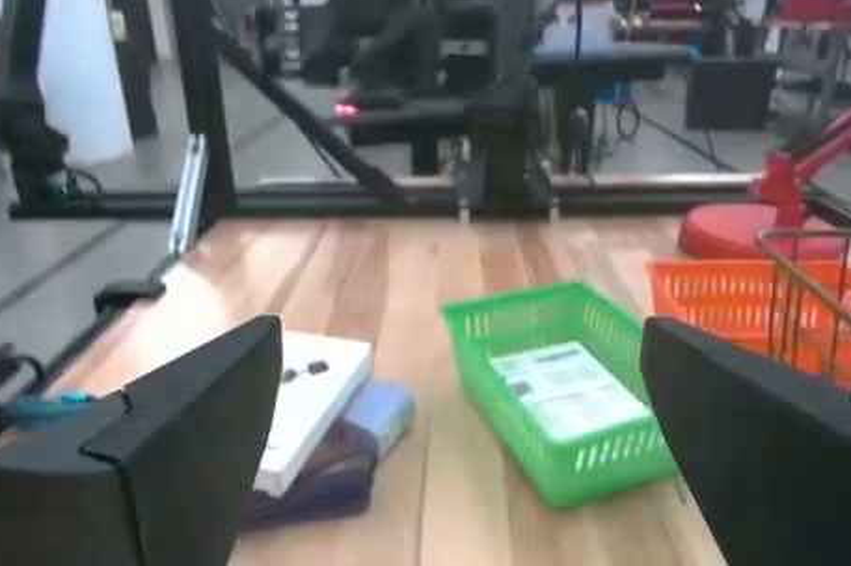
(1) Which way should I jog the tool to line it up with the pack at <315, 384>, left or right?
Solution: left
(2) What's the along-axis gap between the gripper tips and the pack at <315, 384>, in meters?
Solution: around 0.194 meters
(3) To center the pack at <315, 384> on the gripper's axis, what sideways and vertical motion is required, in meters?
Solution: left by 0.062 meters, then down by 0.143 meters
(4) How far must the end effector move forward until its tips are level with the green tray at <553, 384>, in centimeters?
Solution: around 23.3 centimeters
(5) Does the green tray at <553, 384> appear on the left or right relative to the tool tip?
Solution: right
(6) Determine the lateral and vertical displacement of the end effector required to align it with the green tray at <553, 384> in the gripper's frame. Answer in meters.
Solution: right by 0.083 meters, then down by 0.170 meters
